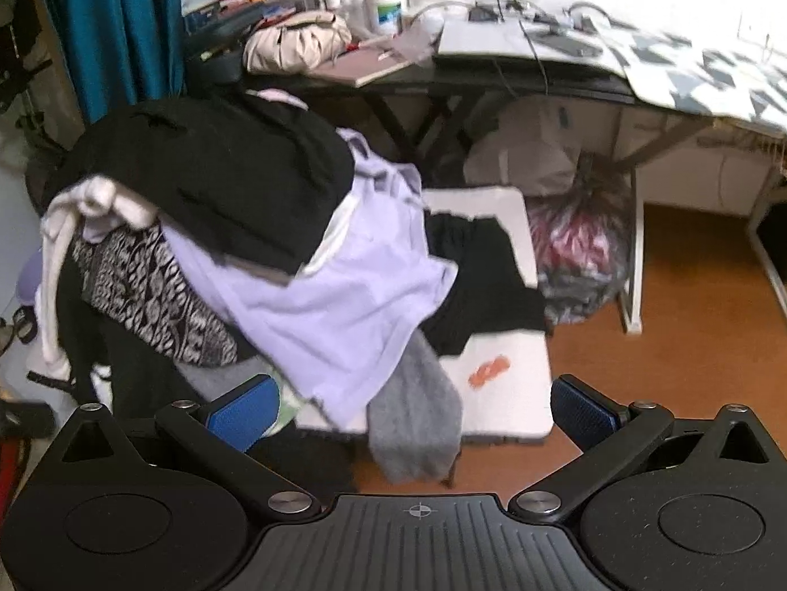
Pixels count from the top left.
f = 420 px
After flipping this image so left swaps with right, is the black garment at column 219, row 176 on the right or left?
right
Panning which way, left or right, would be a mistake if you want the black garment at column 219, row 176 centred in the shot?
right
